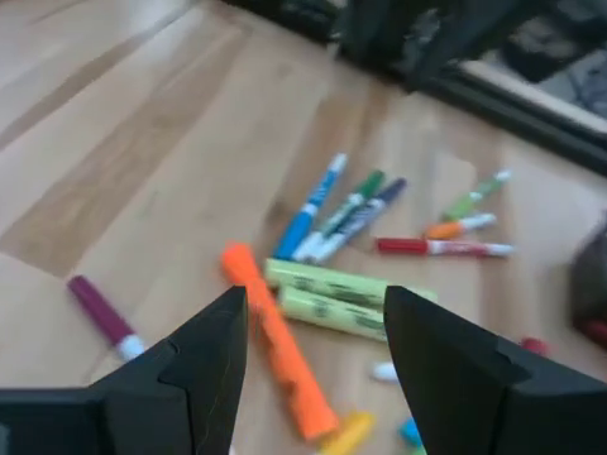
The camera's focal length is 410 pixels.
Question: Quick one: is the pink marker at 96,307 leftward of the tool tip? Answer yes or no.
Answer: yes

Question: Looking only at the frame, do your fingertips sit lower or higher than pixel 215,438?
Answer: In the frame, the fingertips appear higher than pixel 215,438.

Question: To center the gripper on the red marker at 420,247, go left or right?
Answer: Right, as far as I can tell.

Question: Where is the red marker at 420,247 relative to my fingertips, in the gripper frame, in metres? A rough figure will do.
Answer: You'd move 0.10 m right, 0.07 m down and 0.20 m forward.

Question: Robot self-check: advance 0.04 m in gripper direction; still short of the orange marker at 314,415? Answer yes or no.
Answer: yes

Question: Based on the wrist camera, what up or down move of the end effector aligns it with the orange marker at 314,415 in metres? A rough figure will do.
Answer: Go 0.11 m down.

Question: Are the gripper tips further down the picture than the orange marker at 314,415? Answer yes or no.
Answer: No.

